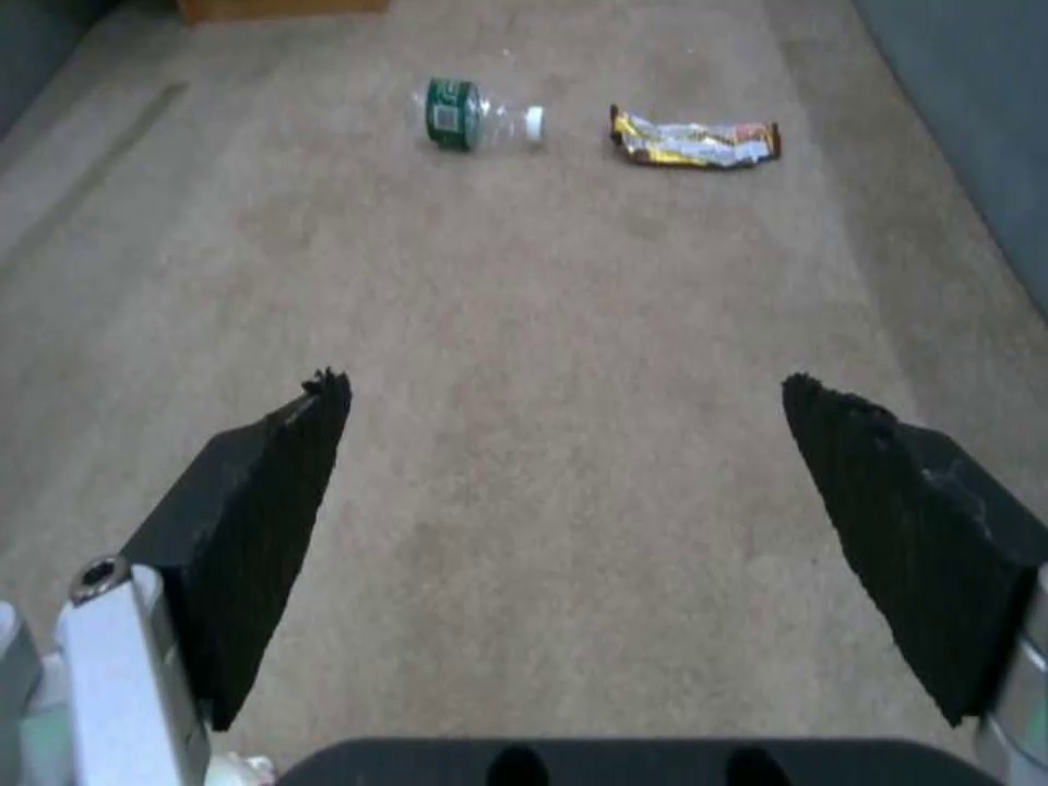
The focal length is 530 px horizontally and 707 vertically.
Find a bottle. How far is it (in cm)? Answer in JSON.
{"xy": [460, 118], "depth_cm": 65.6}
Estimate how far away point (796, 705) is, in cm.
31.6
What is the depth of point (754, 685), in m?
0.324
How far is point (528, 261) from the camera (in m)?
0.557
